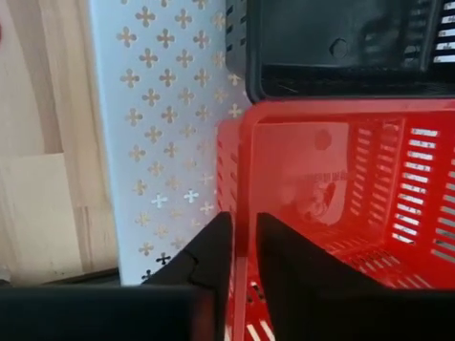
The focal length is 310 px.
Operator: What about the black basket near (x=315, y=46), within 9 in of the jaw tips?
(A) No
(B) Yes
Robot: B
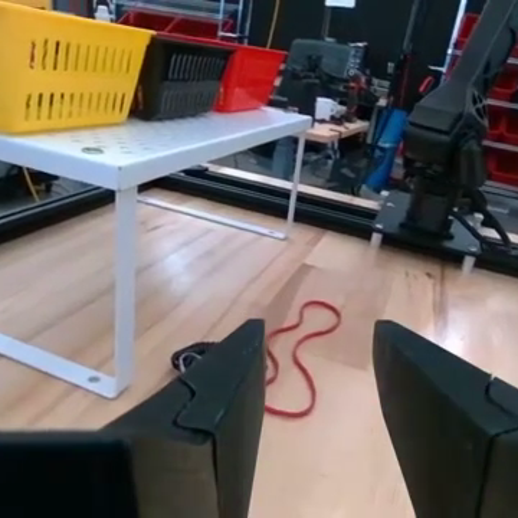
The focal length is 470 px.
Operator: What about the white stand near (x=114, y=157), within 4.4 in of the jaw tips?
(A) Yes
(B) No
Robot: B
